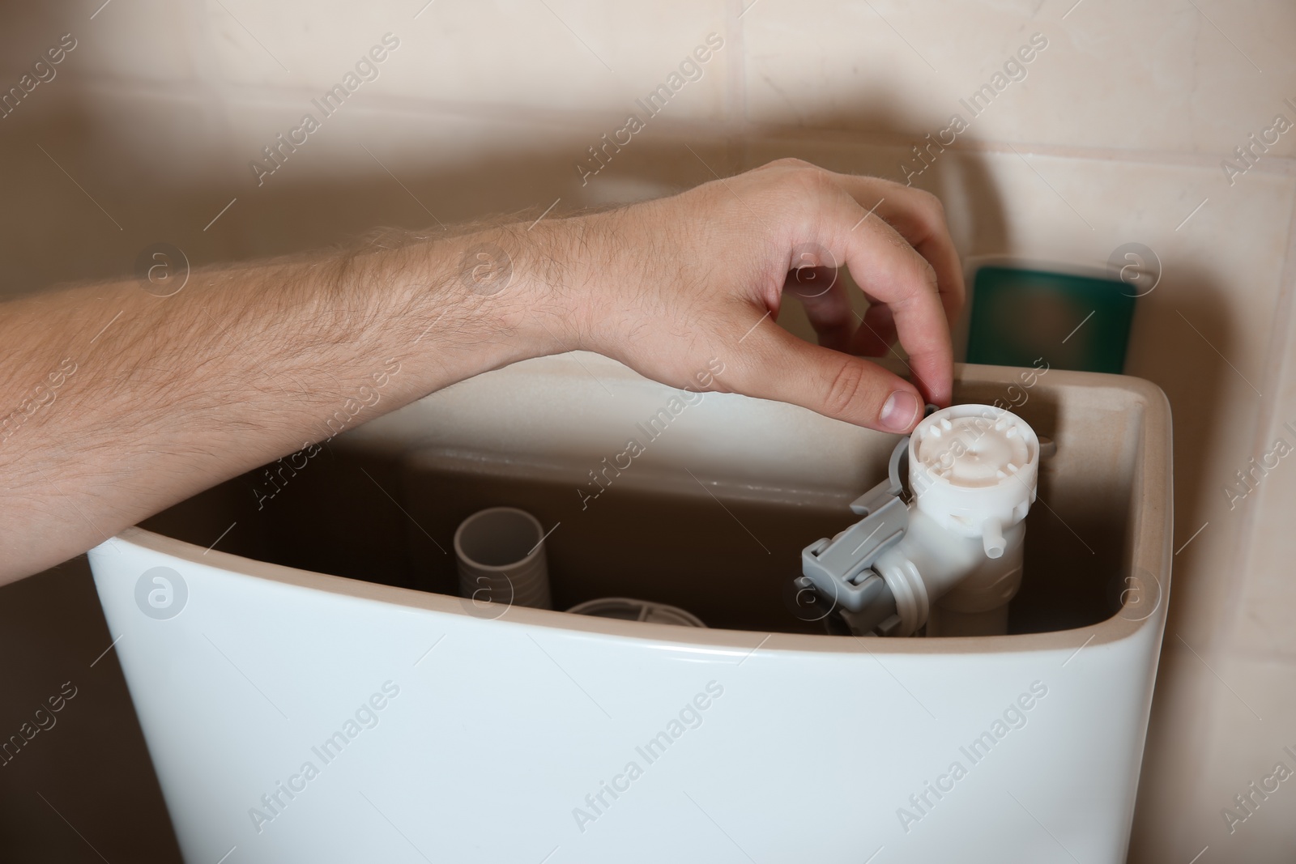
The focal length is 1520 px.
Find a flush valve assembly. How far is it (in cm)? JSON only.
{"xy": [935, 531], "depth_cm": 47.4}
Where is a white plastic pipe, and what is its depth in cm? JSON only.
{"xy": [503, 559], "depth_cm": 56.7}
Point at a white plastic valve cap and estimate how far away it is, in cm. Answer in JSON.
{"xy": [975, 470], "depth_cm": 46.5}
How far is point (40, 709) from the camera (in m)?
0.72
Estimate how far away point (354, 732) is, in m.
0.48
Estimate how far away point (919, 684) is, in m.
0.43
